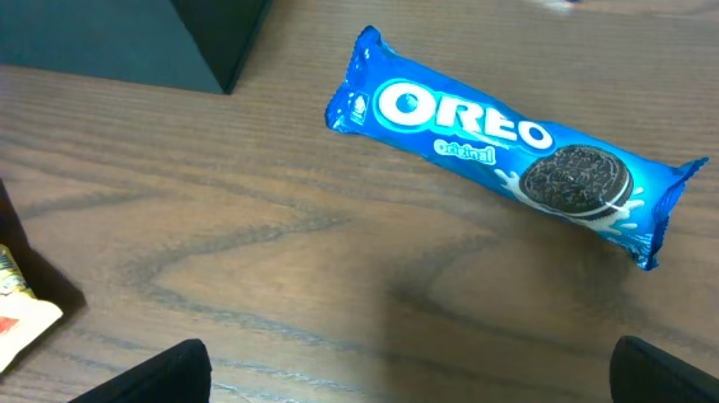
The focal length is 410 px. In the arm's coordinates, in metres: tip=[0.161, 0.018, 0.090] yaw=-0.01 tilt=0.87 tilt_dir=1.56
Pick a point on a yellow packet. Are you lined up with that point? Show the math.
Yellow packet: pixel (29, 314)
Spot straight below the gripper: (404, 392)
Gap right in the image ≈ -0.170 m
Gap up in the image ≈ 0.030 m
Image right, in the arm's axes = (cos(yaw), sin(yaw)) = (cos(-0.01), sin(-0.01)) = (1.000, -0.010)
Image up, in the arm's axes = (-sin(yaw), cos(yaw)) = (0.010, 1.000)
Move = gap right · image right + gap up · image up = -0.170 · (1.000, -0.010) + 0.030 · (0.010, 1.000) = (-0.170, 0.032) m
Target = tip + move = (0.161, 0.018) + (-0.170, 0.032) = (-0.009, 0.050) m
Distance to move = √((-0.170)² + 0.032²) = 0.173 m
Lined up (within 0.02 m)? 0.173 ≥ 0.02, so no
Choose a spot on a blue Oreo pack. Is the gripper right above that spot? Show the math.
Blue Oreo pack: pixel (555, 169)
Spot straight below the gripper: (404, 392)
Gap right in the image ≈ 0.068 m
Gap up in the image ≈ 0.093 m
Image right, in the arm's axes = (cos(yaw), sin(yaw)) = (cos(-0.01), sin(-0.01)) = (1.000, -0.010)
Image up, in the arm's axes = (-sin(yaw), cos(yaw)) = (0.010, 1.000)
Move = gap right · image right + gap up · image up = 0.068 · (1.000, -0.010) + 0.093 · (0.010, 1.000) = (0.069, 0.092) m
Target = tip + move = (0.161, 0.018) + (0.069, 0.092) = (0.230, 0.110) m
Distance to move = √(0.069² + 0.092²) = 0.115 m
Lined up (within 0.02 m)? 0.115 ≥ 0.02, so no
